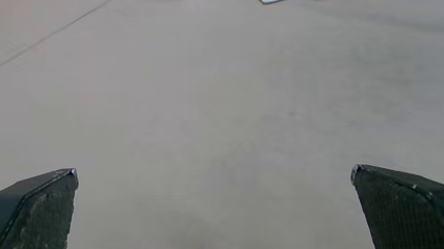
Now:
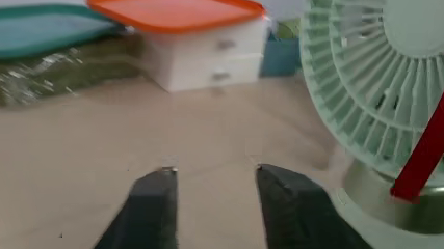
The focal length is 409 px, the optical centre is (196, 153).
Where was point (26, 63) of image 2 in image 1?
out of view
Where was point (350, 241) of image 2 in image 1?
on the gripper
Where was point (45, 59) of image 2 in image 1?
out of view
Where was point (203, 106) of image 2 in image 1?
out of view
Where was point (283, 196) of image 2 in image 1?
on the gripper
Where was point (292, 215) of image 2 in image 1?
on the gripper
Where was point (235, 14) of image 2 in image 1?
out of view
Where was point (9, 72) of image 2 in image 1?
out of view
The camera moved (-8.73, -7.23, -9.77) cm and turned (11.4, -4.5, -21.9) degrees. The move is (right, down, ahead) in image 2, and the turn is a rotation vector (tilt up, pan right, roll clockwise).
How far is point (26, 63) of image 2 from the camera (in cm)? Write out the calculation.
In image 1: out of view, so can't triangulate
Depth ≈ 46.1 cm
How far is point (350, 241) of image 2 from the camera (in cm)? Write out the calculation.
In image 1: it moves with the camera, so can't triangulate
Depth ≈ 6.6 cm
